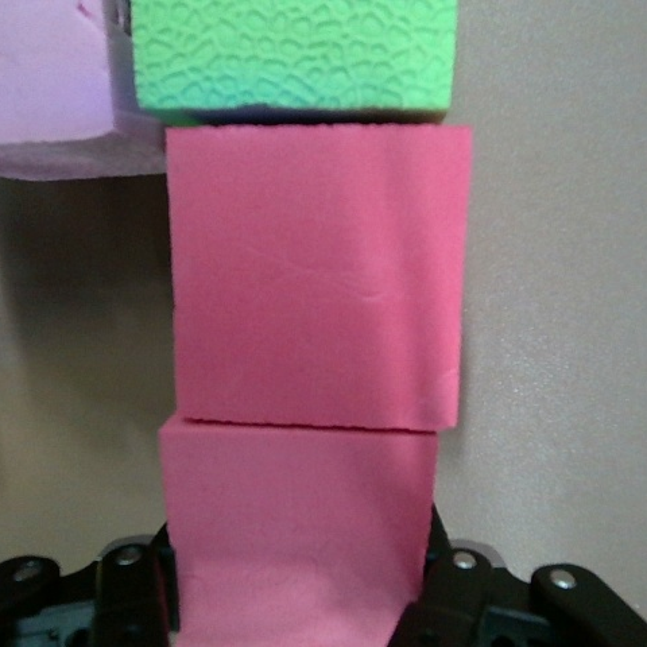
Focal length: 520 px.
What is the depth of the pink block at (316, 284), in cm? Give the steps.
Physical size ≈ 5.9 cm
Edge pixels: (314, 424), (319, 125)
Size in the image = √((319 - 314)² + (424 - 125)²) = 299 px
Distance = focal length × physical size / size in the image = 520 × 5.9 / 299 = 10.3 cm
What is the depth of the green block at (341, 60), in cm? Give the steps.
Physical size ≈ 6.0 cm
Edge pixels: (135, 60), (453, 60)
Size in the image = 453 - 135 = 318 px
Distance = focal length × physical size / size in the image = 520 × 6.0 / 318 = 9.8 cm
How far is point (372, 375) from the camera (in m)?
0.106
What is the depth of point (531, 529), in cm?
17.3
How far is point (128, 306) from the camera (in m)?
0.170
